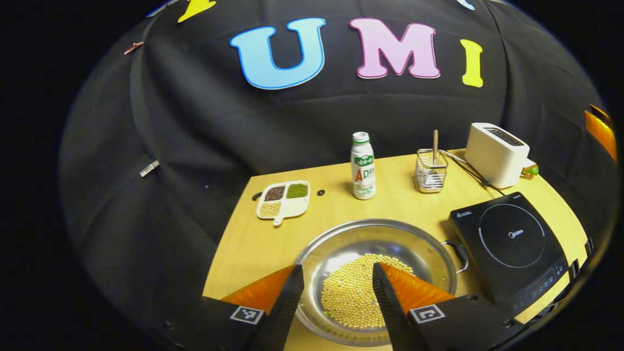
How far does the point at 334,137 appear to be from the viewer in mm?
705

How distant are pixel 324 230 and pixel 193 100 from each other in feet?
2.314

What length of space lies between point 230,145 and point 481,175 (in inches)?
37.18

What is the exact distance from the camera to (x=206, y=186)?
2.560ft

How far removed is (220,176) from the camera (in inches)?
30.14

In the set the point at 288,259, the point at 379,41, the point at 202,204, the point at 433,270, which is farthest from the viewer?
the point at 202,204

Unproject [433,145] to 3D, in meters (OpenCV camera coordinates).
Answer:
(0.363, -0.106, 0.474)

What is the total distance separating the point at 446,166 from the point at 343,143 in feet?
1.323

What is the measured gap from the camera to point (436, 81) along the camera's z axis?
0.538 metres

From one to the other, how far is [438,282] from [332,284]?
0.207m

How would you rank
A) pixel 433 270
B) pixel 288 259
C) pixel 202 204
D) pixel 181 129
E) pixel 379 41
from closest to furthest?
1. pixel 433 270
2. pixel 288 259
3. pixel 379 41
4. pixel 181 129
5. pixel 202 204

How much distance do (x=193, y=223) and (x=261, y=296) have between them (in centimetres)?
83.4

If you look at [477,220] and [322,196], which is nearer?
[477,220]

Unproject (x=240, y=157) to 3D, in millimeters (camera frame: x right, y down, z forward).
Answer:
(-290, -85, 721)

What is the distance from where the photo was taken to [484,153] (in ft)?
1.337

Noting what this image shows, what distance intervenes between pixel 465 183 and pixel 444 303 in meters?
0.588

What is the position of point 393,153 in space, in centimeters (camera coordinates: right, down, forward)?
(33.9, -10.8, 73.2)

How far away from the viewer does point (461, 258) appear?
0.855 feet

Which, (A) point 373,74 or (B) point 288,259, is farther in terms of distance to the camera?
(A) point 373,74

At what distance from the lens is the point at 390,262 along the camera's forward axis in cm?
32.6

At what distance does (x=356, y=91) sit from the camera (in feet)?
1.967

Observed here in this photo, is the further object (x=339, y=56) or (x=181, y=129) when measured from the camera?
(x=181, y=129)

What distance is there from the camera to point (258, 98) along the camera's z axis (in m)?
0.605
